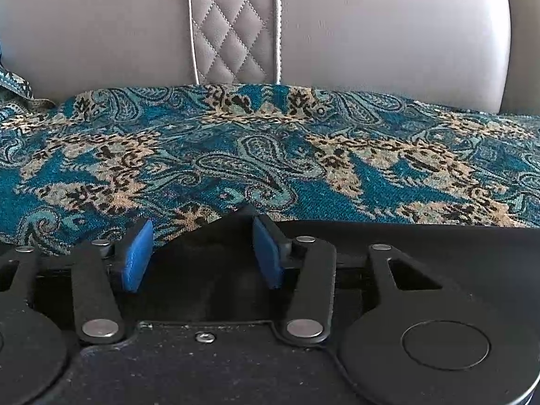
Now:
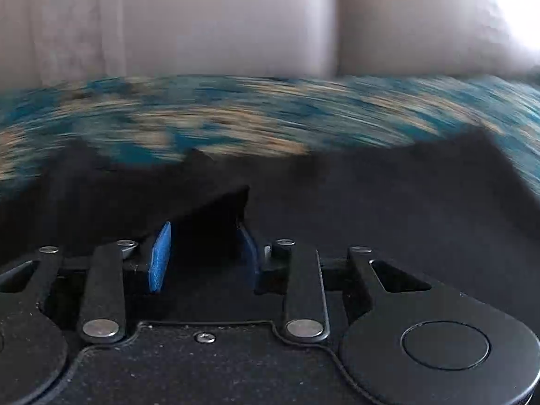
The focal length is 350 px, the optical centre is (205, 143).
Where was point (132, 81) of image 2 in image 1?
[292, 91]
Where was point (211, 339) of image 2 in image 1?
on the gripper
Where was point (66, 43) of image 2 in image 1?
[215, 36]
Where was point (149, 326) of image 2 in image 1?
on the gripper
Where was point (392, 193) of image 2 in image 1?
out of view
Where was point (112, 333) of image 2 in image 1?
on the gripper
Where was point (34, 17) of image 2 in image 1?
[176, 2]
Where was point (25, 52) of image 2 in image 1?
[163, 42]
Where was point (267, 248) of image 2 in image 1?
on the gripper
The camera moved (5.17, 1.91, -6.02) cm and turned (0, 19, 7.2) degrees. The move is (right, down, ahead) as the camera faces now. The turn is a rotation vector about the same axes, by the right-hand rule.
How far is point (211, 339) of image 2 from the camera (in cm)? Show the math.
In image 1: it moves with the camera, so can't triangulate
Estimated depth ≈ 5.8 cm
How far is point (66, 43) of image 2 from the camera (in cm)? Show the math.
In image 1: (215, 36)
Lens distortion: too large to triangulate
Estimated depth ≈ 37.2 cm
